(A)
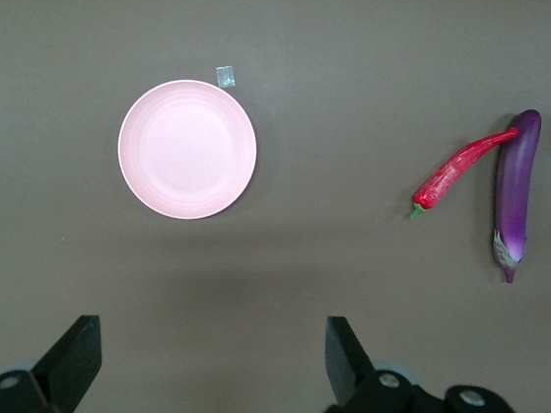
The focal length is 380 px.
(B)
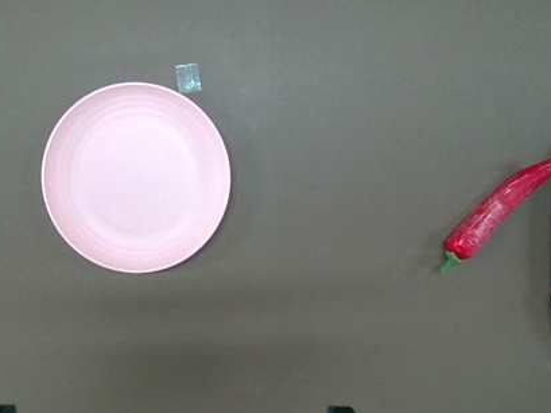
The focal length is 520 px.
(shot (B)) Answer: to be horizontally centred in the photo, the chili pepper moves left.
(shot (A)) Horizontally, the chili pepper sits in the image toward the right.
